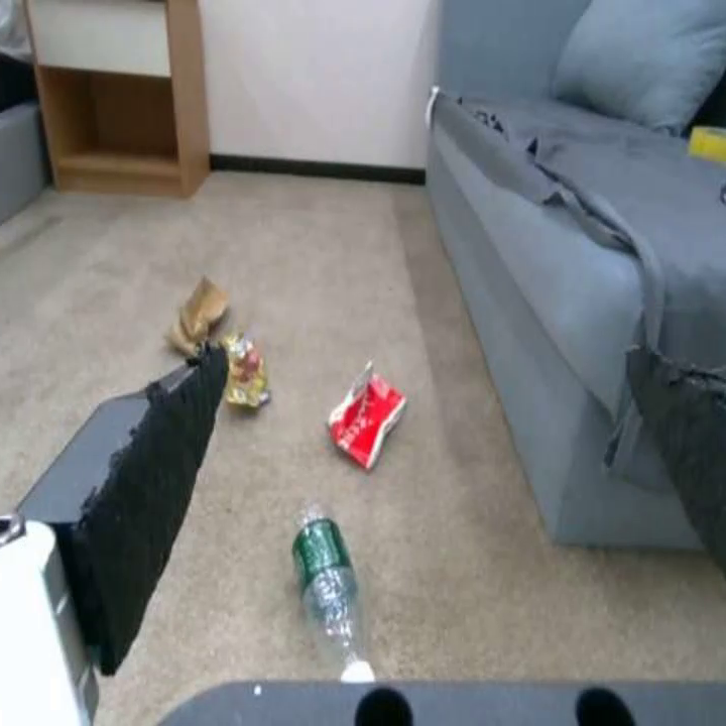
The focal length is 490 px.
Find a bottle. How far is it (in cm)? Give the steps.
Location: (324, 566)
Edge pixels: (303, 600), (358, 589)
Apparent size = √((358 − 303)² + (600 − 589)²) = 56 px
Physical size ≈ 5.9 cm
Depth = focal length × physical size / apparent size = 490 × 5.9 / 56 = 51.6 cm
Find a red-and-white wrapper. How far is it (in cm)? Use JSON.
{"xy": [367, 414], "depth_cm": 78.0}
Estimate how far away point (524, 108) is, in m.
1.216
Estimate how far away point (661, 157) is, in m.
0.857
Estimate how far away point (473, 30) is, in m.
1.630
